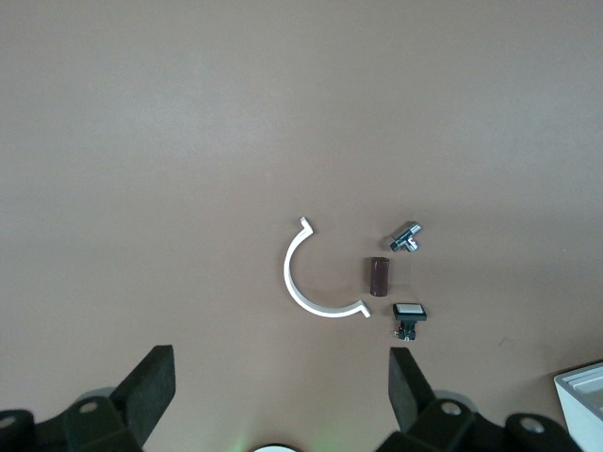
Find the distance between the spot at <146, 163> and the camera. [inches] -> Looks like 23.8 inches.
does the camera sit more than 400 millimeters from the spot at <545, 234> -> Yes
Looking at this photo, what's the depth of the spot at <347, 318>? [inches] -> Approximately 25.2 inches.
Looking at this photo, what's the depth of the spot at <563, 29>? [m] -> Maybe 0.541 meters.
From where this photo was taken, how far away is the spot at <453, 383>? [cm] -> The spot at <453, 383> sits about 65.5 centimeters away.
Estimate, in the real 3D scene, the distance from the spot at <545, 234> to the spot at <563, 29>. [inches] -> That's roughly 12.3 inches.
